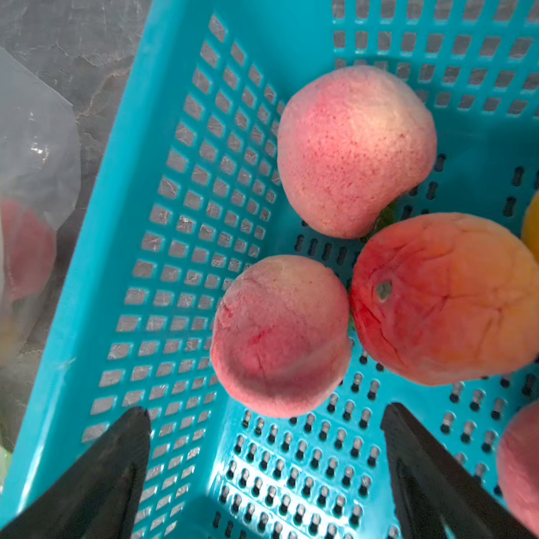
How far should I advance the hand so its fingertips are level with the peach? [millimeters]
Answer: about 28 mm
